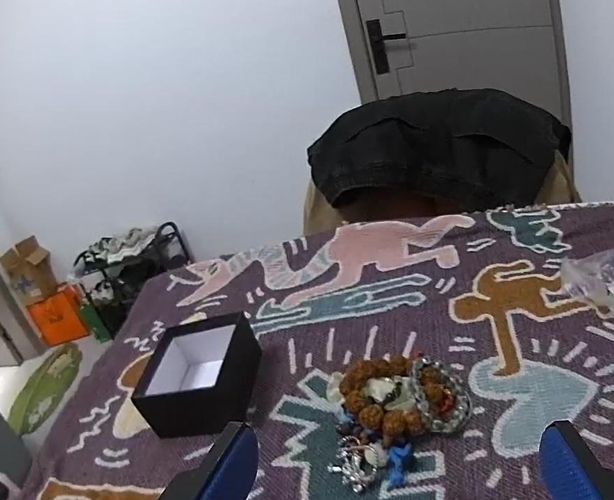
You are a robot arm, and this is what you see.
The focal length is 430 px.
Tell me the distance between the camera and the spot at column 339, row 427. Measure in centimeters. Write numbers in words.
Thirty-three centimetres.
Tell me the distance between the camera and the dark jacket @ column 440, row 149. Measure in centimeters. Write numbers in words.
Seventy-six centimetres.
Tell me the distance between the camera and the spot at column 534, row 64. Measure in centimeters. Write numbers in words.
One hundred fifty-one centimetres.
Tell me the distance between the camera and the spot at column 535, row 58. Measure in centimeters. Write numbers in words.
One hundred fifty centimetres.
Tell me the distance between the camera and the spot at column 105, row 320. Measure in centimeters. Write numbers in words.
Two hundred twenty-seven centimetres.
